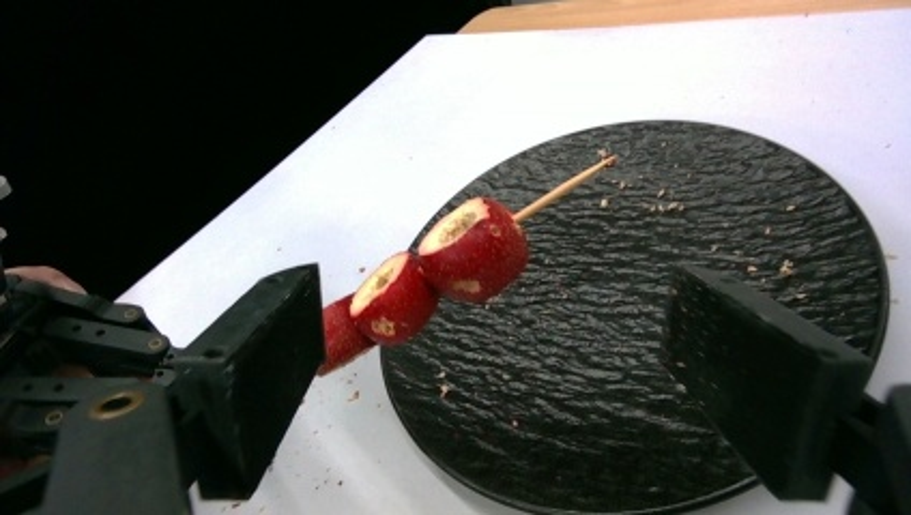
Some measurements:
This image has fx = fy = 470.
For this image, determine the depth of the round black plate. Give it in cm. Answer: About 18.5cm.
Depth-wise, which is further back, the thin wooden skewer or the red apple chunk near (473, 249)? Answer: The thin wooden skewer.
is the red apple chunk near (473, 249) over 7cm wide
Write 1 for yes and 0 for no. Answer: 0
